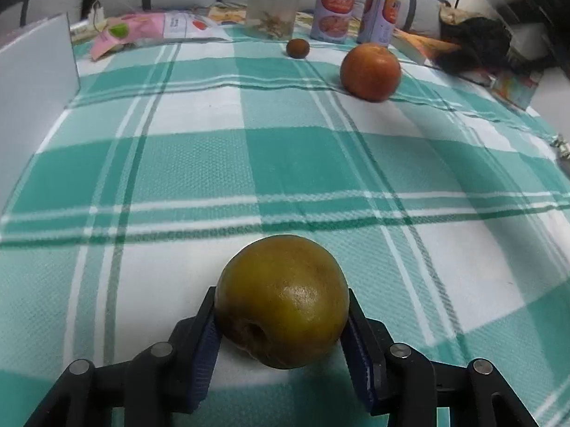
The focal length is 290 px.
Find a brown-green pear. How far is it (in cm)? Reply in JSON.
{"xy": [283, 299], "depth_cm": 8.7}
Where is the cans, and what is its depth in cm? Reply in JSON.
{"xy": [333, 16], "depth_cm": 38.0}
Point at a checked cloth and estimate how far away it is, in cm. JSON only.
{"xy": [283, 164], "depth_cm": 19.1}
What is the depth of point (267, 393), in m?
0.102
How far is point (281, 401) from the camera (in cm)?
10.1
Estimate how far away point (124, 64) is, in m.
0.301
